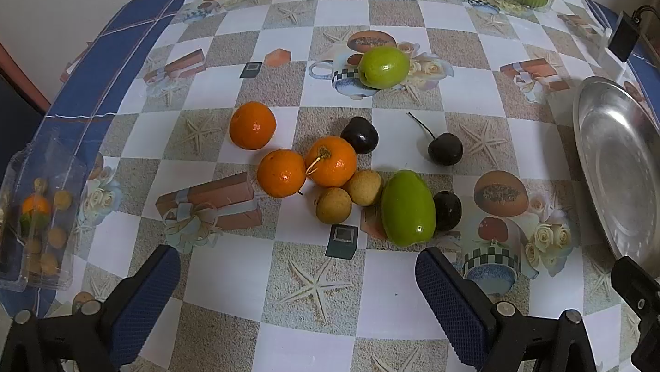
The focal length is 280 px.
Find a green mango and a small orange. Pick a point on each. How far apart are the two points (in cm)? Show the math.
Green mango: at (407, 202), depth ≈ 16.5 cm
Small orange: at (253, 123), depth ≈ 21.7 cm
Difference across the image ≈ 11.6 cm
Depth difference = 21.7 - 16.5 = 5.2 cm
Total distance = √(difference across the image² + depth difference²) = √(11.6² + 5.2²) = 12.7 cm
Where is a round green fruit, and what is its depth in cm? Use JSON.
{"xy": [384, 66], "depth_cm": 22.0}
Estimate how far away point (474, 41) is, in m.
0.251
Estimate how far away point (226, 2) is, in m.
0.383
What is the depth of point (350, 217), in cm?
19.7
